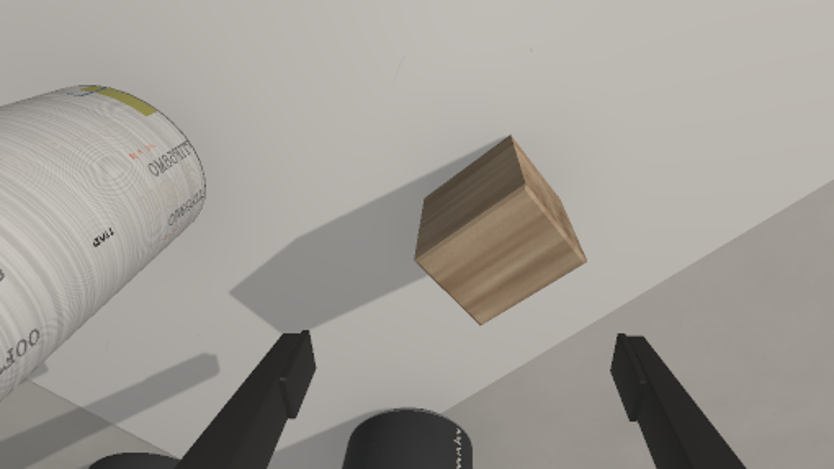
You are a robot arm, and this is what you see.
1. nearest to the jaws — the block or the can at (48, 229)?
The block.
2. Is the gripper currently to the right of the spot at (262, 324), so that it must move left?
Yes.
3. I need to line up with the spot at (226, 337). How far sideways?
12.2 cm left.
4. Could you estimate how far the spot at (262, 324) is from the camera?
22.6 cm.
5. How far in front of the tool tip does the spot at (226, 337) sit along the approach axis, ignoring sideways offset?
8.9 cm.
